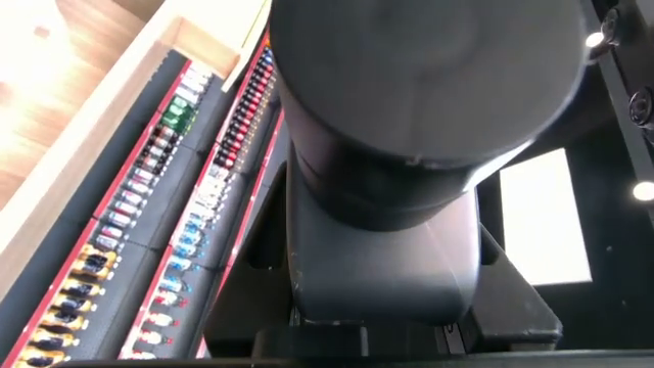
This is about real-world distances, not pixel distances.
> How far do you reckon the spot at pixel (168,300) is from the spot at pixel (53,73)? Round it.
That's roughly 170 centimetres.
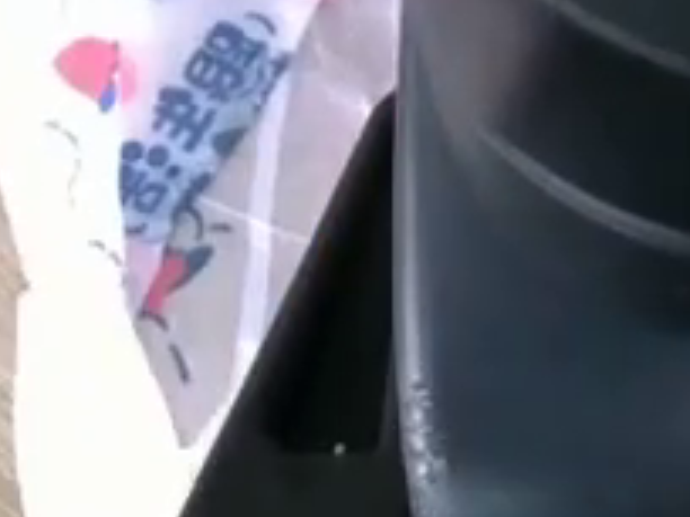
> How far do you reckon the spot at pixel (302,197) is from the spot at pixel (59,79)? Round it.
That's roughly 10 centimetres.
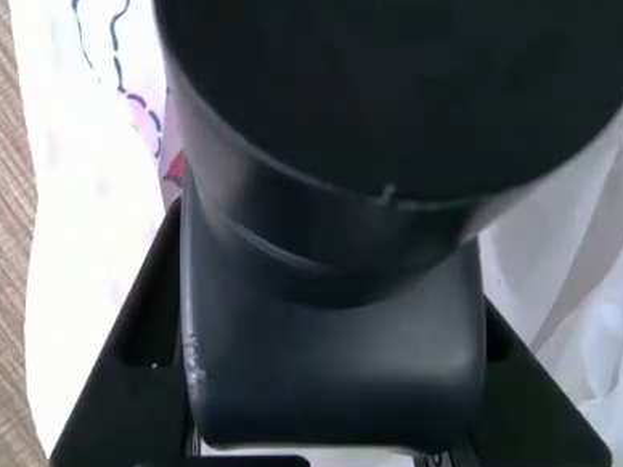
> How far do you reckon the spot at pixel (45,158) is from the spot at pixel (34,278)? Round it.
That's roughly 4 centimetres.
